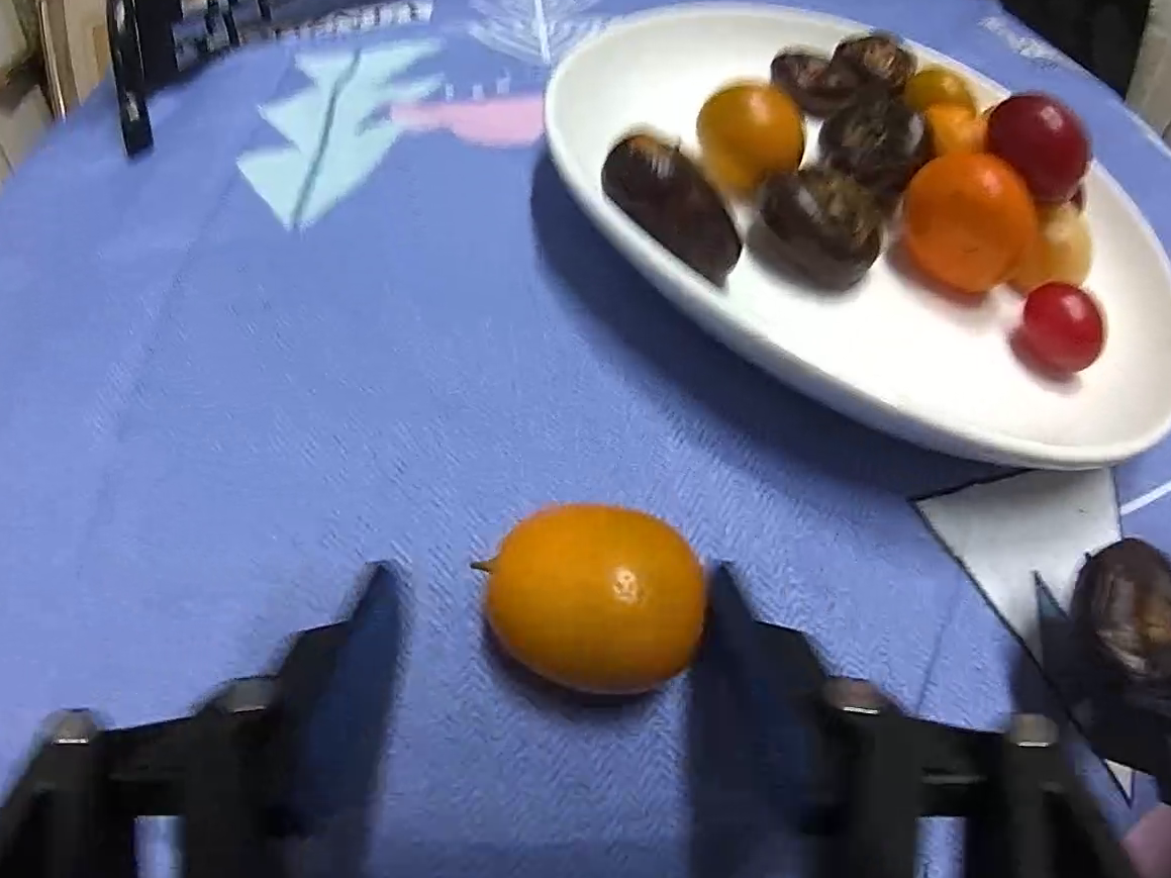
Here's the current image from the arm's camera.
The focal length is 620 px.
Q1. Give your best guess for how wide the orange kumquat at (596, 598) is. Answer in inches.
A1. The orange kumquat at (596, 598): about 1.6 inches.

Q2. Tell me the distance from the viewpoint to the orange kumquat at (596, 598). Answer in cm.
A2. The depth is 9.9 centimetres.

